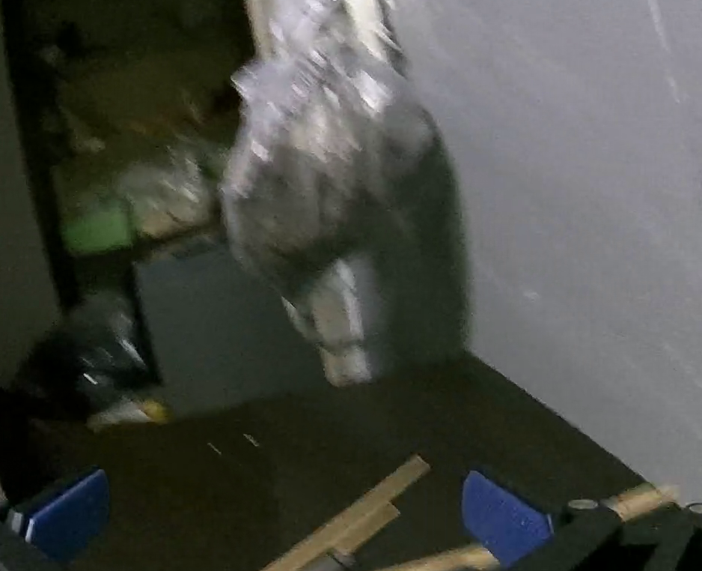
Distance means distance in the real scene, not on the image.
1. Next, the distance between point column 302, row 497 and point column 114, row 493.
7.4 inches.
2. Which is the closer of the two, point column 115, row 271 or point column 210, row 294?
Point column 210, row 294.
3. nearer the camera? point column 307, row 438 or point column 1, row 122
Point column 307, row 438.
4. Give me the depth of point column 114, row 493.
18.1 inches.
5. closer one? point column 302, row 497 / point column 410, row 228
Point column 302, row 497.
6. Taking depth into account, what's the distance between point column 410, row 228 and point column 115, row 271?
58.5 inches.
